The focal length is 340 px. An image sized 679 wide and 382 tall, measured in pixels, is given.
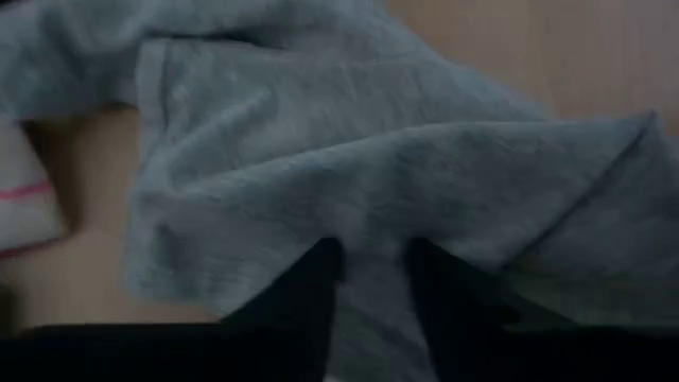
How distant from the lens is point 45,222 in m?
0.11

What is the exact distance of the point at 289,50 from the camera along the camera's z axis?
109 mm

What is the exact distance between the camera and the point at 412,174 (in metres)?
0.10

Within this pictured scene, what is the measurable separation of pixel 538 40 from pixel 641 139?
4.1cm

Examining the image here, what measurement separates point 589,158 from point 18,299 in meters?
0.18

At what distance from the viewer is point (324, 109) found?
0.10m

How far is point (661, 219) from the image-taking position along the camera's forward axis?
0.09 m

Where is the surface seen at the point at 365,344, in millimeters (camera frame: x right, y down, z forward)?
(6, 43, 97)

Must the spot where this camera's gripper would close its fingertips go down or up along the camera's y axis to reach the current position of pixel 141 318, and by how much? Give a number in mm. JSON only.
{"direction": "down", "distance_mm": 20}

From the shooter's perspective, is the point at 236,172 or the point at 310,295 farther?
the point at 236,172

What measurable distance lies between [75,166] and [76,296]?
4.2cm

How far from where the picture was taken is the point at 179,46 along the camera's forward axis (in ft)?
0.35

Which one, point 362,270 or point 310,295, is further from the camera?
point 362,270

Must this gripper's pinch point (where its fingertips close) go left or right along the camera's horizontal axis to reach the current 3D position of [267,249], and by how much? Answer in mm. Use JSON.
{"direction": "left", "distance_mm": 33}

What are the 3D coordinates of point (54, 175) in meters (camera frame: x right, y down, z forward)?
(-0.096, -0.006, 0.113)

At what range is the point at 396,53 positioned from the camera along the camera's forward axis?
0.10 metres

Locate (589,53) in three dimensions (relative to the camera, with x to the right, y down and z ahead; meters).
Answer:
(0.077, -0.044, 0.106)

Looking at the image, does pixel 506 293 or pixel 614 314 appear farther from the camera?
pixel 614 314

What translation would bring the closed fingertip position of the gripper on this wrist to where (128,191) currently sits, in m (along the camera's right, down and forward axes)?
(-0.080, -0.019, 0.001)

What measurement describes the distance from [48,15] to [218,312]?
0.10 m

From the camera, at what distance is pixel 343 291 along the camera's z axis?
0.10 m

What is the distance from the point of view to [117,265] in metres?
0.11

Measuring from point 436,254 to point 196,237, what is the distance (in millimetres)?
70

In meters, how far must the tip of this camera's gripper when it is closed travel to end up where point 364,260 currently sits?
0.009

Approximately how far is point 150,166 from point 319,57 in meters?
0.06
